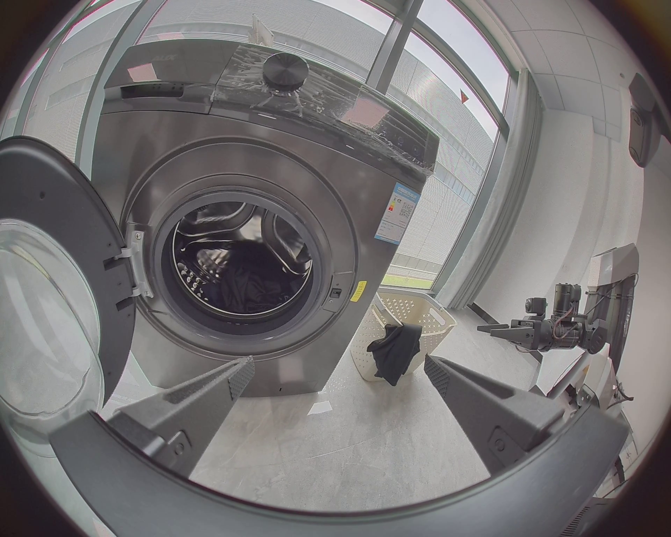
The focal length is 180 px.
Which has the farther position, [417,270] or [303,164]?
[417,270]

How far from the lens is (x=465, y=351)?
110.3 centimetres

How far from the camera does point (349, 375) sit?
0.710 m

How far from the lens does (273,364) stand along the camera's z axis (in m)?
0.426

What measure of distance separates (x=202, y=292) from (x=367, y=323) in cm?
59.7

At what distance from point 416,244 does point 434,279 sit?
2.026ft

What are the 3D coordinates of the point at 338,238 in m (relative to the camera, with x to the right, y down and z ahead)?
(0.006, -0.052, 0.320)

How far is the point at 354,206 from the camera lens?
0.290 meters

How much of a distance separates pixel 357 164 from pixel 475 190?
1.894m

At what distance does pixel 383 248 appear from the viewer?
353 millimetres

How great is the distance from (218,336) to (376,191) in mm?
430

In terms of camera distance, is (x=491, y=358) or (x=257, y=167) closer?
(x=257, y=167)

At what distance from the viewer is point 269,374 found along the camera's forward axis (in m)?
0.444

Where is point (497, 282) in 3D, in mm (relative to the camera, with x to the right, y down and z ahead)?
(1896, 168, 1683)

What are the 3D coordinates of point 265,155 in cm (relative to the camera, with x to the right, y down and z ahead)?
(-9.7, -15.6, 21.7)

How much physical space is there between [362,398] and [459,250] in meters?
1.669

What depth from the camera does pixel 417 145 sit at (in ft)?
0.858

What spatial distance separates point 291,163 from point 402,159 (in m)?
0.180

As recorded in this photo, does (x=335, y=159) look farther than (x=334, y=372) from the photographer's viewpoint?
No

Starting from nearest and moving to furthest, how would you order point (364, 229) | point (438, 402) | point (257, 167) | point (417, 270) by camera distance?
point (257, 167), point (364, 229), point (438, 402), point (417, 270)

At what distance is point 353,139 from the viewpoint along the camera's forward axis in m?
0.230

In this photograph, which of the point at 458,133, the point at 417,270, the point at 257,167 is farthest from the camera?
the point at 417,270

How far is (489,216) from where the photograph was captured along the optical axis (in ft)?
4.258
